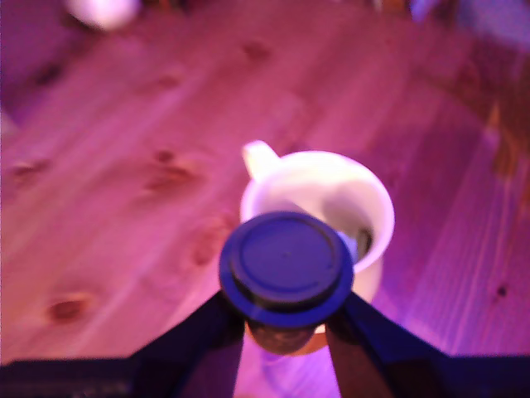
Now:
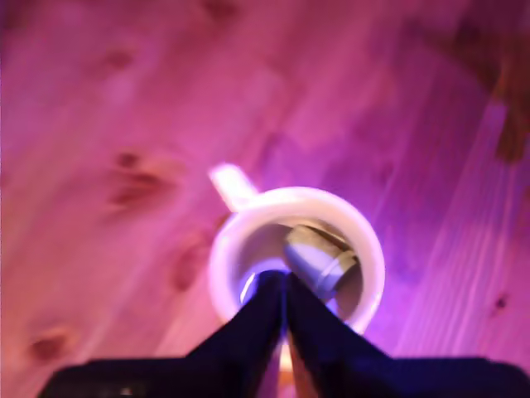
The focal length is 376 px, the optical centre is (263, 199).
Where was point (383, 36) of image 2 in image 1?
[391, 77]
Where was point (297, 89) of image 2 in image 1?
[316, 112]
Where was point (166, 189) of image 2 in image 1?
[194, 181]
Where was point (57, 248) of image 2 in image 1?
[93, 221]
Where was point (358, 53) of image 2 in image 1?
[369, 88]
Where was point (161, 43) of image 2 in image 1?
[203, 72]
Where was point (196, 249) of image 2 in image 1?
[218, 230]
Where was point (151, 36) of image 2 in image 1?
[196, 67]
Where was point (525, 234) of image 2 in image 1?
[523, 236]
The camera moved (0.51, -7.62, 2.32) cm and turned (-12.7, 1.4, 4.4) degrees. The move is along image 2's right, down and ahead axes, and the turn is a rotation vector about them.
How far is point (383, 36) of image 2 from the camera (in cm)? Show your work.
Match in image 1: (391, 77)
Lens distortion: small
With the camera's turn undone = (391, 77) rotated by (12.7, -1.4, -4.4) degrees = (380, -33)
Shift in y = -33 − 36 = -69 px
Pixels from centre = -33 − 199 = -232 px
Depth = (focal length × move down − pixels from centre × move ahead) ÷ shift = (376 × (-7.62) − (-232) × 2.32) ÷ (-69) = (-2865.12 − (-538.24)) ÷ (-69) = -2326.88 ÷ (-69) = 33.7 cm
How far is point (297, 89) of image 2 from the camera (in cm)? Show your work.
Match in image 1: (316, 112)
Lens distortion: small
With the camera's turn undone = (316, 112) rotated by (12.7, -1.4, -4.4) degrees = (300, 14)
Shift in y = 14 − 89 = -75 px
Pixels from centre = 14 − 199 = -185 px
Depth = (focal length × move down − pixels from centre × move ahead) ÷ shift = (376 × (-7.62) − (-185) × 2.32) ÷ (-75) = (-2865.12 − (-429.2)) ÷ (-75) = -2435.92 ÷ (-75) = 32.5 cm
